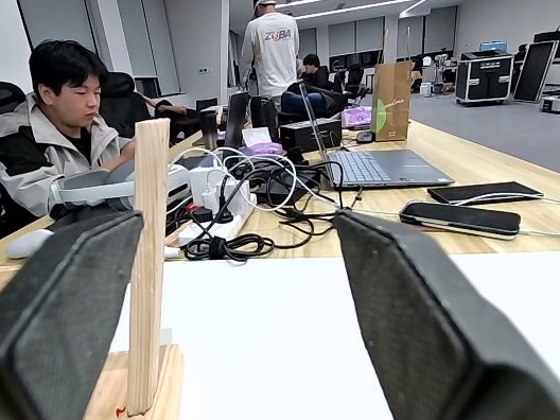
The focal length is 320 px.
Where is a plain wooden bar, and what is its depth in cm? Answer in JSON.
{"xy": [154, 132], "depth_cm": 22.2}
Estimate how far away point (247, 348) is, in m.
0.32
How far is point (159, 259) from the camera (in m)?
0.24
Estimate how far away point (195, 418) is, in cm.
26.0
